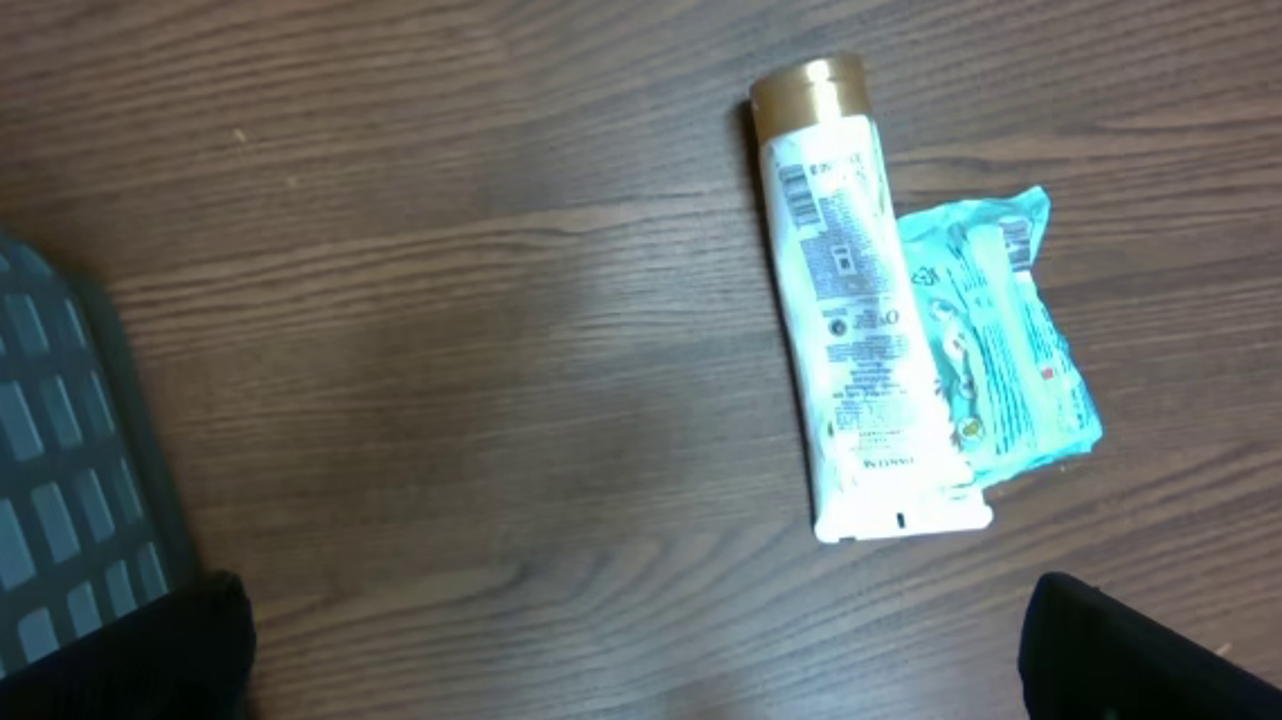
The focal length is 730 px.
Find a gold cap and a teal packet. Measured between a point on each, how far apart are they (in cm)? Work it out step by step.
Gold cap: at (808, 93), depth ≈ 29.4 cm
Teal packet: at (1013, 385), depth ≈ 31.8 cm
Offset across the image ≈ 15.3 cm
Depth offset = 31.8 - 29.4 = 2.4 cm
Distance = √(offset across the image² + depth offset²) = √(15.3² + 2.4²) = 15.5 cm
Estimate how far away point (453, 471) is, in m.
0.346
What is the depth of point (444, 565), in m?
0.349
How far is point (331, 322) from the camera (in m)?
0.339
